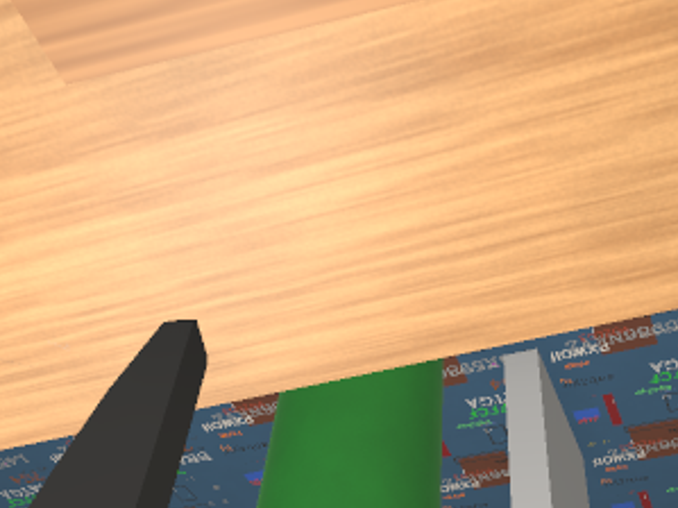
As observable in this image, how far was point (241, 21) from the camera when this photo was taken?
0.113 m

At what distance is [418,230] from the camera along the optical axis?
138mm

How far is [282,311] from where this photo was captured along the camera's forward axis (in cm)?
15.5

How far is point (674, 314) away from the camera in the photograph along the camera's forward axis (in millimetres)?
1342
